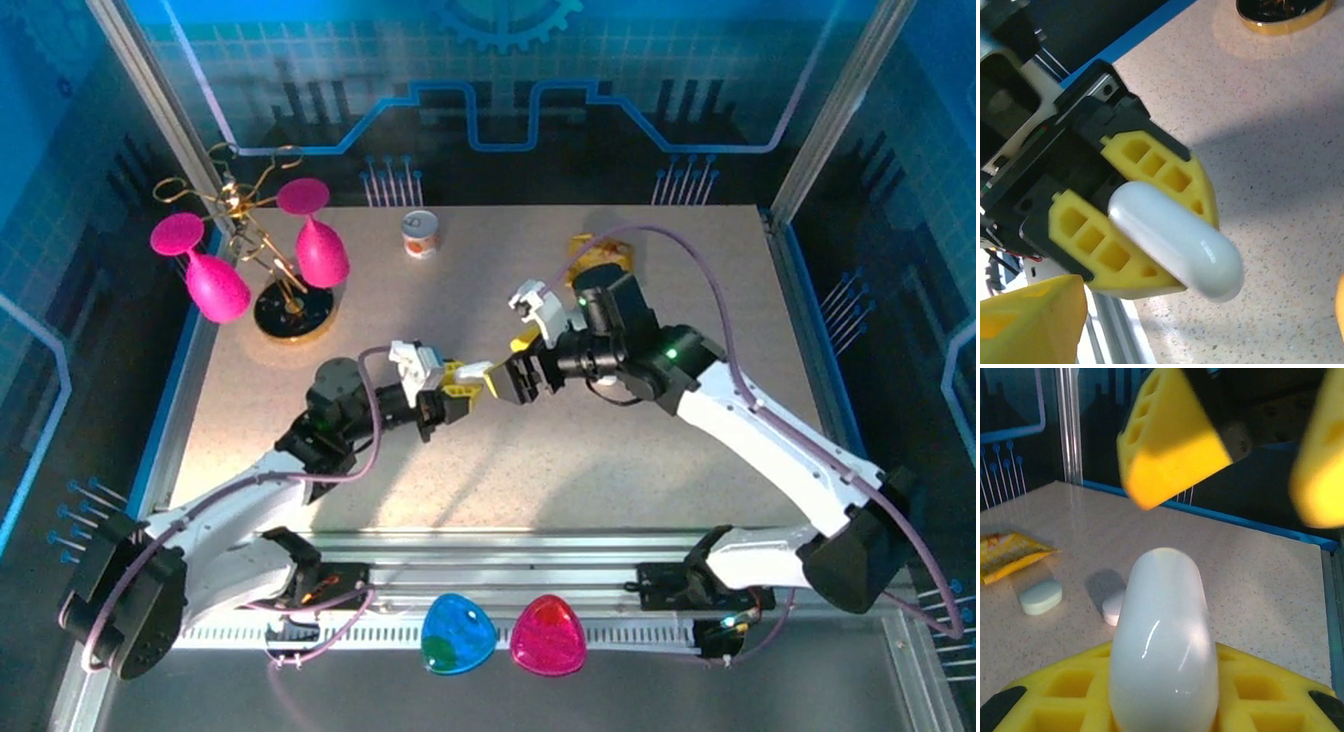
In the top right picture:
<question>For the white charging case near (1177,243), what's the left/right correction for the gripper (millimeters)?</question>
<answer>left: 11 millimeters</answer>
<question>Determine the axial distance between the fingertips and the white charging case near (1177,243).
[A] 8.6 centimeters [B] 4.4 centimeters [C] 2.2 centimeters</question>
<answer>[C] 2.2 centimeters</answer>
